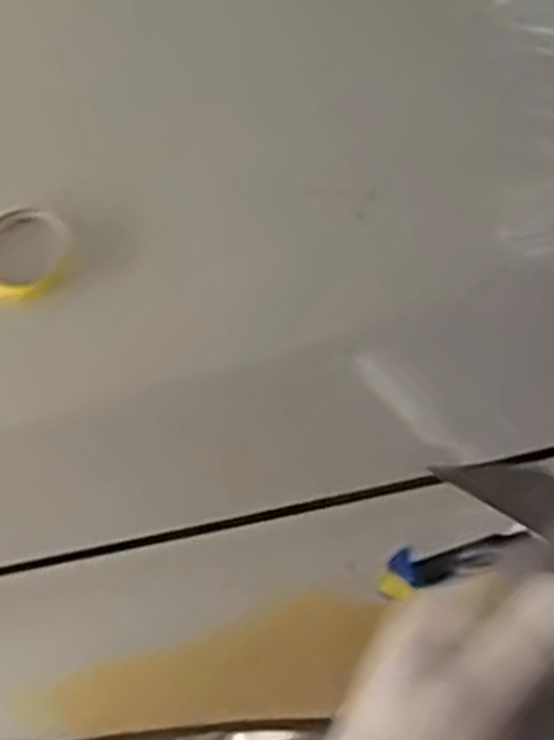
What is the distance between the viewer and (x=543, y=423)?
1068mm

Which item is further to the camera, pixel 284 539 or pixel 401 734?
pixel 284 539

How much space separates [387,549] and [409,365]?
352mm

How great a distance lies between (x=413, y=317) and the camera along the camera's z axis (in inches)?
43.14

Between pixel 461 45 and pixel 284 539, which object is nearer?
pixel 284 539

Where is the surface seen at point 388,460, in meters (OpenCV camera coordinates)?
(0.132, 0.107, 1.168)

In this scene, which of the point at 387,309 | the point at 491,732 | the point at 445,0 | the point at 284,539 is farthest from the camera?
the point at 445,0

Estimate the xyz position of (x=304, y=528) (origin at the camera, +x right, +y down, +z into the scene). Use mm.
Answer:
(23, 129, 804)

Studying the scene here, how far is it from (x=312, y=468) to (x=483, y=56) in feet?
3.599

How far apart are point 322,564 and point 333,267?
39.8cm

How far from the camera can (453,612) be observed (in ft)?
1.217

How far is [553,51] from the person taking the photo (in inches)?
67.03

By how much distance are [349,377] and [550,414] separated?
0.754ft

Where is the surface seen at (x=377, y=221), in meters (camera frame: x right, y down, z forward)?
(0.107, -0.158, 1.050)

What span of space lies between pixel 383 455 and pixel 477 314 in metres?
0.216

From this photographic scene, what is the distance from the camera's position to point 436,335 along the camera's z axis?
1.090 m

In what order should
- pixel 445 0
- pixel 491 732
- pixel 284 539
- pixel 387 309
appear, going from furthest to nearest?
pixel 445 0 → pixel 387 309 → pixel 284 539 → pixel 491 732

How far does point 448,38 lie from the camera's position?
2.089m

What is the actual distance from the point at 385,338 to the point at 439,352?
0.207ft

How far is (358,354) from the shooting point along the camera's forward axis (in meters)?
1.129

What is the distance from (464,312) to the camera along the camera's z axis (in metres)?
1.057

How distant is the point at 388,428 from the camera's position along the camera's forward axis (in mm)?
1161
